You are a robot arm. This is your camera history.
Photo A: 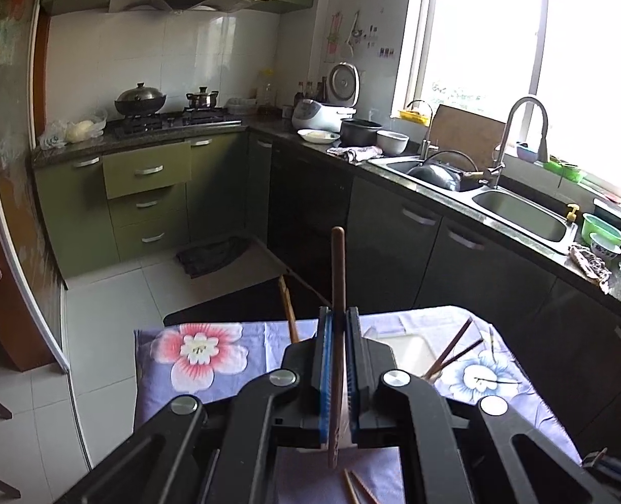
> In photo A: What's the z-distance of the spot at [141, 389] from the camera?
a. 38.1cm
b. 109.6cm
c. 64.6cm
a. 38.1cm
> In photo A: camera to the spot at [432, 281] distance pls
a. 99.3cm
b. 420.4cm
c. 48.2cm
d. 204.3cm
a. 99.3cm
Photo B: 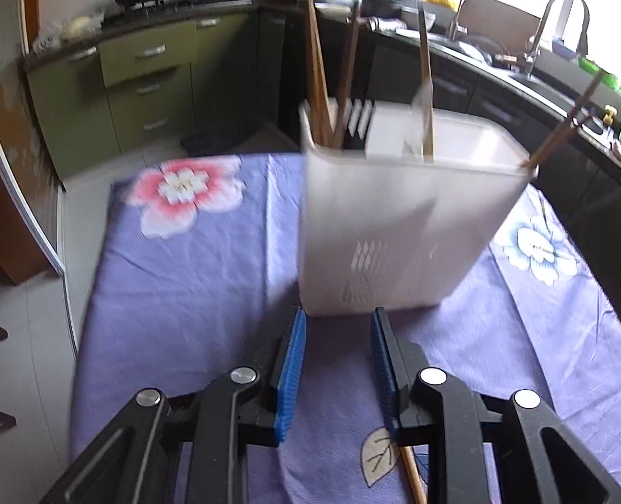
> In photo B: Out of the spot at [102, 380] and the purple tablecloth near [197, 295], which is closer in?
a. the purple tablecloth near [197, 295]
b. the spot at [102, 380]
b. the spot at [102, 380]
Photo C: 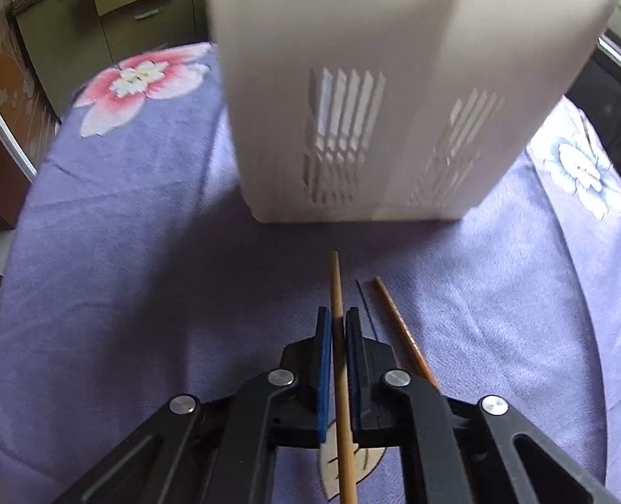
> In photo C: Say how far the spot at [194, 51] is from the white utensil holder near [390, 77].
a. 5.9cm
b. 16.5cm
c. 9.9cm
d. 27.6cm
d. 27.6cm
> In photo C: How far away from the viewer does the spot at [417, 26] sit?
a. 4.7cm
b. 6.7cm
b. 6.7cm
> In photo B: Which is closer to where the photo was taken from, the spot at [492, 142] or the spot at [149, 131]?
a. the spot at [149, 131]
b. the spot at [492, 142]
b. the spot at [492, 142]
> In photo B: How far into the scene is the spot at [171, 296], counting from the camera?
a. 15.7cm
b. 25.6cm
b. 25.6cm
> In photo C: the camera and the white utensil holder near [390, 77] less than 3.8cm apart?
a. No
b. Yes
a. No
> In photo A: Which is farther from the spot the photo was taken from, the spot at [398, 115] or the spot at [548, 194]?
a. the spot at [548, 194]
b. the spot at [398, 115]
b. the spot at [398, 115]
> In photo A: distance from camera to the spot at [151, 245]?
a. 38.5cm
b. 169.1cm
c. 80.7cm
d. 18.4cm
b. 169.1cm
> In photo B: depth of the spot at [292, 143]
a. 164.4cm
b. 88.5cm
a. 164.4cm
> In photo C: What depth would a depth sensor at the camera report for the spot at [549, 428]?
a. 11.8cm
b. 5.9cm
a. 11.8cm
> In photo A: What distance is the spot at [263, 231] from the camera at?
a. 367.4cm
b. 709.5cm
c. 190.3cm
c. 190.3cm
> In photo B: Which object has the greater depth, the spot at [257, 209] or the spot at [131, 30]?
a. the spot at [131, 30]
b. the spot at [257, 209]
a. the spot at [131, 30]
